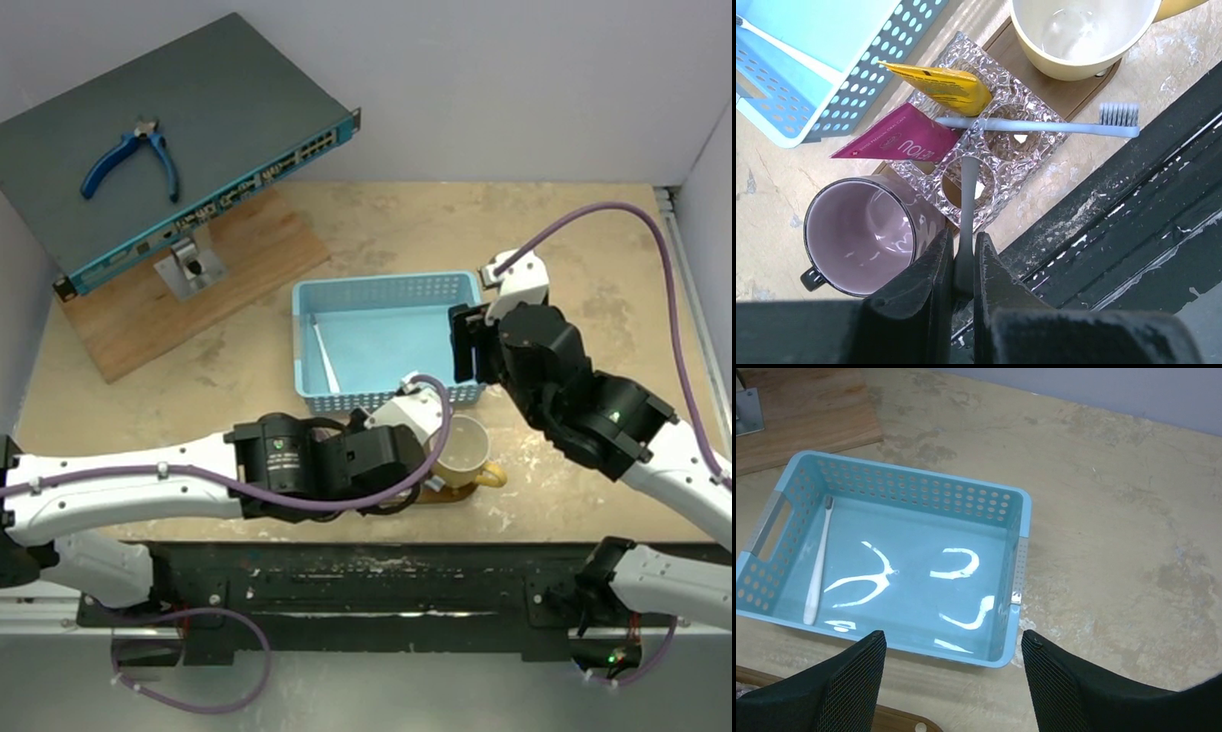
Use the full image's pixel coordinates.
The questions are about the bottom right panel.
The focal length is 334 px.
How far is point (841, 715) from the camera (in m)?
0.088
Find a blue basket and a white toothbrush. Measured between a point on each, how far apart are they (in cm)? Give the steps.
Blue basket: at (912, 481), depth ≈ 41.7 cm
White toothbrush: at (818, 560), depth ≈ 42.9 cm
Offset across the image ≈ 15.8 cm
Depth offset = 42.9 - 41.7 = 1.2 cm
Distance = √(offset across the image² + depth offset²) = √(15.8² + 1.2²) = 15.8 cm
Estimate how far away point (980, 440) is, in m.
0.539
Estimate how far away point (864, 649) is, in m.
0.112
